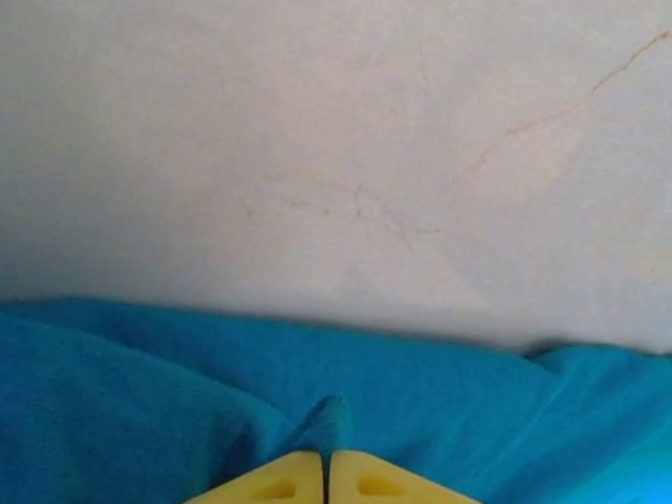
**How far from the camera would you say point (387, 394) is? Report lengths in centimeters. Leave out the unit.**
17

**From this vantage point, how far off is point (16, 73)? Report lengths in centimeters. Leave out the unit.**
9

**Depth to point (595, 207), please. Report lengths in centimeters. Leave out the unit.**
20

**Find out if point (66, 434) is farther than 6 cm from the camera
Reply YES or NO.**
YES

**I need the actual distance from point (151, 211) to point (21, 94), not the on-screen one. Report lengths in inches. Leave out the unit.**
1

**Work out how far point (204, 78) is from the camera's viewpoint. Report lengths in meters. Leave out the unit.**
0.10

